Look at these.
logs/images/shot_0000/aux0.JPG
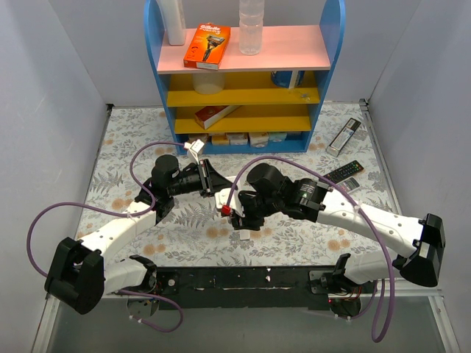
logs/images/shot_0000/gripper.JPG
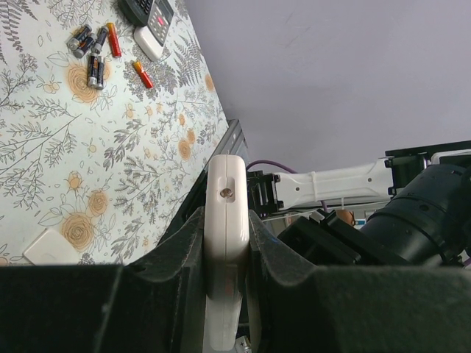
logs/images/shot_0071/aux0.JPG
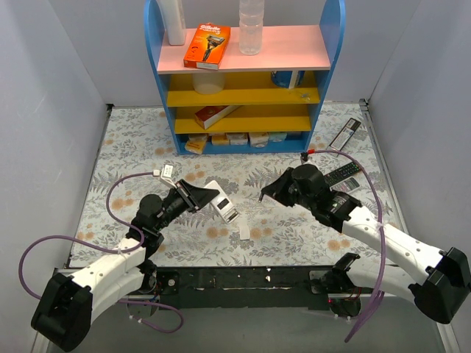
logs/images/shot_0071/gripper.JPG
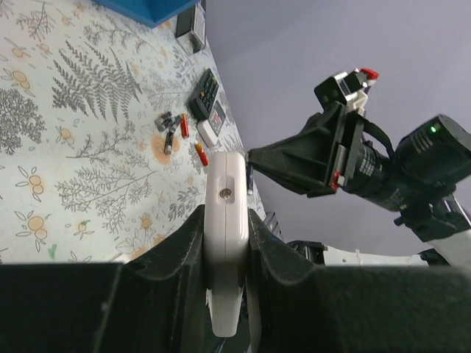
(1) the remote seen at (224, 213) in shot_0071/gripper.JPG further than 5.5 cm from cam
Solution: yes
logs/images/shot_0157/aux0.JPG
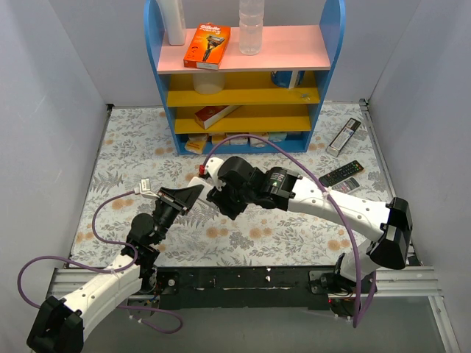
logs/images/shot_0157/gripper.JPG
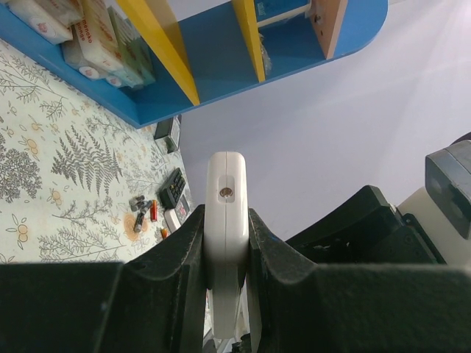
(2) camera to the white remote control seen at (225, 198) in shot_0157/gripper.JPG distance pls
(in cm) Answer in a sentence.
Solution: Looking through the camera, the white remote control seen at (225, 198) in shot_0157/gripper.JPG is about 11.2 cm away.
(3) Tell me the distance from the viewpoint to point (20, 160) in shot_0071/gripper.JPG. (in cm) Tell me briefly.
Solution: Point (20, 160) in shot_0071/gripper.JPG sits 23.5 cm from the camera.
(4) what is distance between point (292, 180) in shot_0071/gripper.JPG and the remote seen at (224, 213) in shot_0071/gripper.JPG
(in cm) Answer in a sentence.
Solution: The remote seen at (224, 213) in shot_0071/gripper.JPG lies at a distance from point (292, 180) in shot_0071/gripper.JPG of about 20.5 cm.
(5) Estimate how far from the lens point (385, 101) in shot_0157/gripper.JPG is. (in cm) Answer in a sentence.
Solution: Along the camera's viewing axis, point (385, 101) in shot_0157/gripper.JPG is 82.4 cm out.
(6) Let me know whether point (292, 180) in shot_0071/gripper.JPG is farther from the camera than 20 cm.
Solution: yes
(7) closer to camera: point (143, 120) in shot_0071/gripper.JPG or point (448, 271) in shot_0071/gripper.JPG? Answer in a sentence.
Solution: Of point (143, 120) in shot_0071/gripper.JPG and point (448, 271) in shot_0071/gripper.JPG, nearest the camera position is point (448, 271) in shot_0071/gripper.JPG.
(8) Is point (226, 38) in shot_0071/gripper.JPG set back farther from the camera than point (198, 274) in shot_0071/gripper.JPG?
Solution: yes
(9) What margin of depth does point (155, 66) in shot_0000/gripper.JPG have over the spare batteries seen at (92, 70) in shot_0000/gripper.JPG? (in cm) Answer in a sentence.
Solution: The camera's distance to point (155, 66) in shot_0000/gripper.JPG is greater than its distance to the spare batteries seen at (92, 70) in shot_0000/gripper.JPG by 13.3 cm.
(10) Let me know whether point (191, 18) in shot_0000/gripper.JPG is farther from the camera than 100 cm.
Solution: no
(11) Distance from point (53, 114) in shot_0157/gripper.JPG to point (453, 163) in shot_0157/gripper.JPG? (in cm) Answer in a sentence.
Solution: In the real scene, point (453, 163) in shot_0157/gripper.JPG and point (53, 114) in shot_0157/gripper.JPG are separated by 39.7 cm, point to point.
